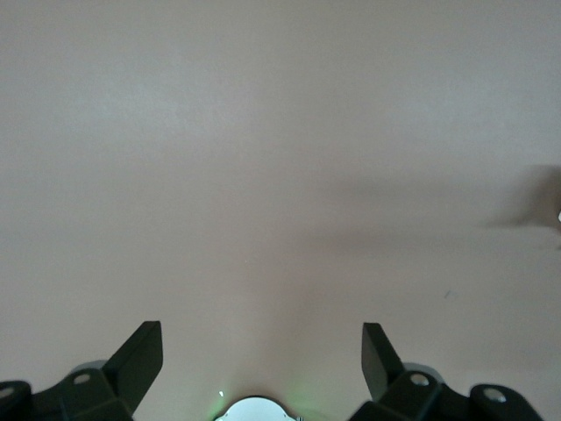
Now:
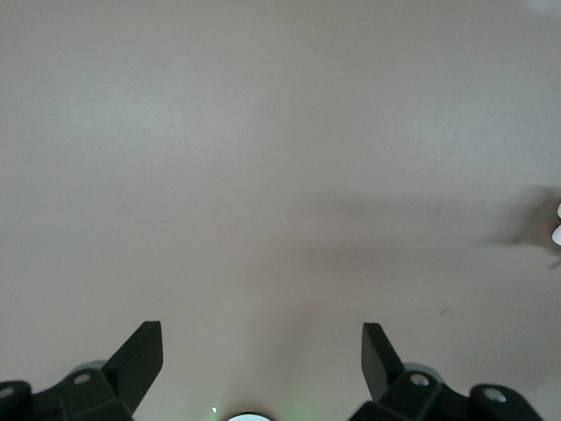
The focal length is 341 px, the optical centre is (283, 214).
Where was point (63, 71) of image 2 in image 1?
[57, 63]
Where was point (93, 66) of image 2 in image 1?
[86, 56]
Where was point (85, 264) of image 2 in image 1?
[89, 255]
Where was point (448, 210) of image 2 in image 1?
[450, 193]
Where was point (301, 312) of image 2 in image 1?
[304, 298]
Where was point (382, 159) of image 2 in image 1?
[382, 142]
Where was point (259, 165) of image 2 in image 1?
[257, 152]
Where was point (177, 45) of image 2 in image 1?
[170, 32]
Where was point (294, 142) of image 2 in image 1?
[292, 127]
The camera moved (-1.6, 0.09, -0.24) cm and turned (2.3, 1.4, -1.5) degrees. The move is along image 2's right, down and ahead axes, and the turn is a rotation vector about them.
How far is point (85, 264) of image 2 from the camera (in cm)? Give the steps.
In image 1: (89, 255)
Lens distortion: small
Corrected for the turn = (89, 255) rotated by (-2.3, -1.4, 1.5) degrees = (76, 264)
Shift in x = 76 − 85 = -9 px, too small to triangulate
Depth ≈ 64.6 cm
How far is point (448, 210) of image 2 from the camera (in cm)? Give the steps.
In image 1: (450, 193)
Lens distortion: small
Corrected for the turn = (450, 193) rotated by (-2.3, -1.4, 1.5) degrees = (440, 211)
Shift in x = 440 − 448 = -8 px, too small to triangulate
Depth ≈ 65.7 cm
